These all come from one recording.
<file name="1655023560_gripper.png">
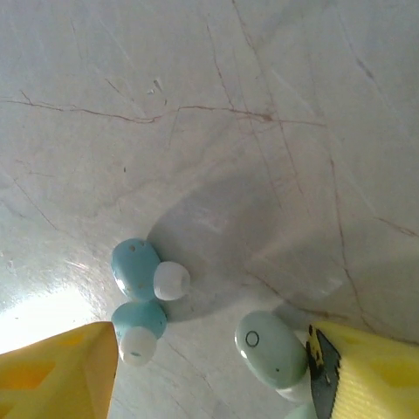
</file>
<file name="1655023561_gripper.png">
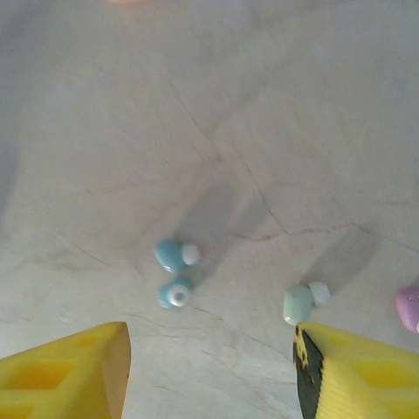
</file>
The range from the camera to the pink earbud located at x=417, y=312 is 15.8 cm.
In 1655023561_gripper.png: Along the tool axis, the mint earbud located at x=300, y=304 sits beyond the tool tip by 7.6 cm.
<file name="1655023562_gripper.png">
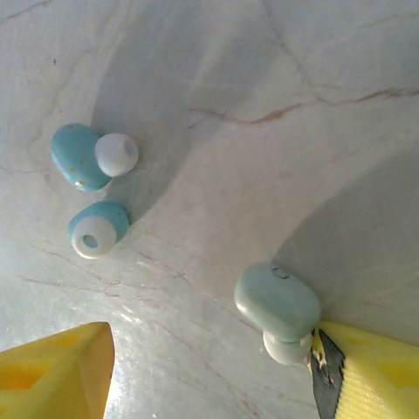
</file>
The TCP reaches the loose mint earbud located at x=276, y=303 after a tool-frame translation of 1.6 cm right, 1.4 cm up and 0.2 cm back.
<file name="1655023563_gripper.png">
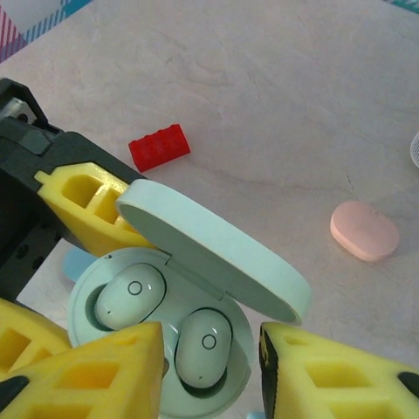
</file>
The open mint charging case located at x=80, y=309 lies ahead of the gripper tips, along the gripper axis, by 0.9 cm.
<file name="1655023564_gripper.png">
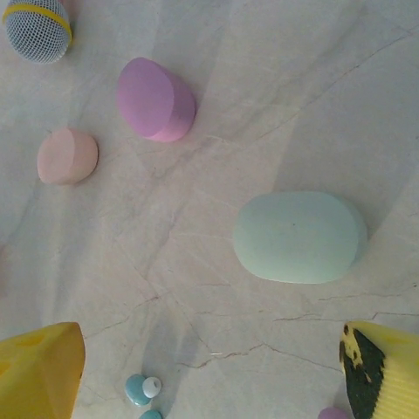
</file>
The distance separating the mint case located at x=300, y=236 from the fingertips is 7.1 cm.
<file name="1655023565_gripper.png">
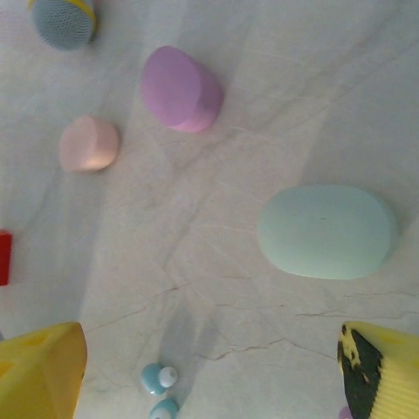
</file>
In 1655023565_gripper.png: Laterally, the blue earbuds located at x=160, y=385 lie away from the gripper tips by 3.2 cm left.
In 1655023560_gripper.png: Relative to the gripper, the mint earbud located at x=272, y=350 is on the right.
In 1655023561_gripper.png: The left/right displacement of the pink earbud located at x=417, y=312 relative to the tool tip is 9.7 cm right.
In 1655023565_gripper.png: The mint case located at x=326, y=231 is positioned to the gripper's right.
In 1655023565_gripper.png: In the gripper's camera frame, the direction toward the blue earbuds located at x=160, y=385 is down.
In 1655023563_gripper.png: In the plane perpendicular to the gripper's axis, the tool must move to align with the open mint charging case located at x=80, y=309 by 3.8 cm left and 0.2 cm up.
